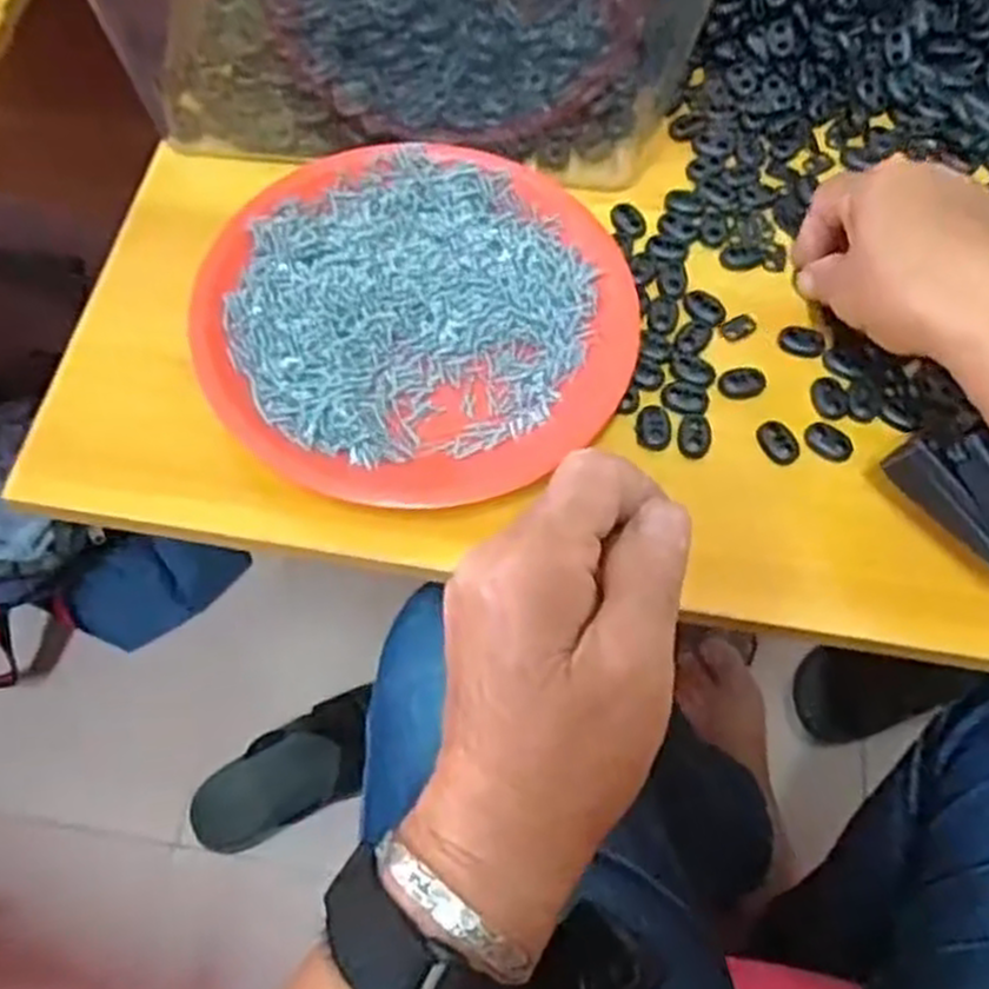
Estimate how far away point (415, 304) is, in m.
0.408
